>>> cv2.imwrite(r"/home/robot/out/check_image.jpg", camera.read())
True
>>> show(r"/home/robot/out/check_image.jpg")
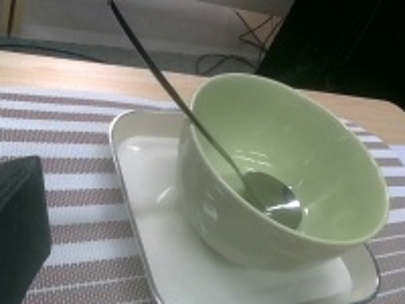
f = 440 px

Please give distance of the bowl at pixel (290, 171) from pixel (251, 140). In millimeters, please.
33
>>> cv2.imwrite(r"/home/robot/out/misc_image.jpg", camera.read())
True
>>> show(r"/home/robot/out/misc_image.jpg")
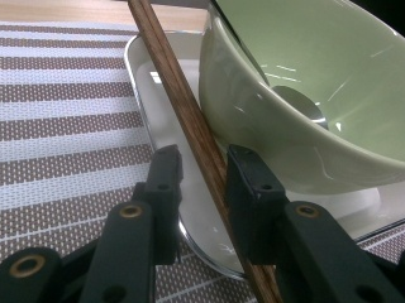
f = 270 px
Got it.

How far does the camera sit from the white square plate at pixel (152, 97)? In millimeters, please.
159
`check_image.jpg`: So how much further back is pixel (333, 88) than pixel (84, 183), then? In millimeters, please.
1235
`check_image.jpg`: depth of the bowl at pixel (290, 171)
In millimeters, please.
288
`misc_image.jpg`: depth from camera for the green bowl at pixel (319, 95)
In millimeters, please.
181
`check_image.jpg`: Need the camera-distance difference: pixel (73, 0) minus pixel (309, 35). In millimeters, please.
380
